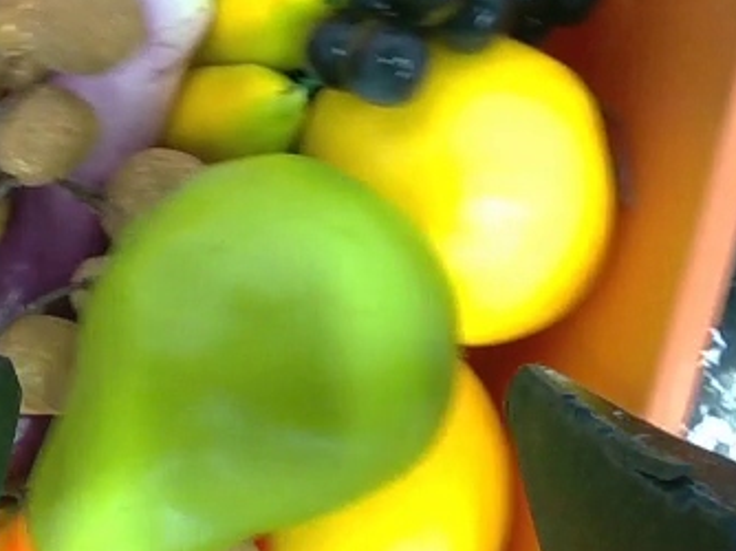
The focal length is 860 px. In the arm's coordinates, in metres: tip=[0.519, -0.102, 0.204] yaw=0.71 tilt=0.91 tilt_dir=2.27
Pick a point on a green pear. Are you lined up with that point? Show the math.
Green pear: at (267, 355)
Where the gripper would land, going straight down: (263, 388)
Gap right in the picture ≈ 0.001 m
Gap up in the picture ≈ 0.006 m
Picture right, in the arm's axes = (cos(yaw), sin(yaw)) = (cos(0.71), sin(0.71)) = (0.758, 0.652)
Picture up, in the arm's axes = (-sin(yaw), cos(yaw)) = (-0.652, 0.758)
Move = gap right * picture right + gap up * picture up = 0.001 * (0.758, 0.652) + 0.006 * (-0.652, 0.758) = (-0.003, 0.005) m
Target = tip + move = (0.519, -0.102) + (-0.003, 0.005) = (0.516, -0.097) m
Length of the move = sqrt((-0.003)^2 + 0.005^2) = 0.006 m
Lined up (within 0.02 m)? 0.006 < 0.02, so yes
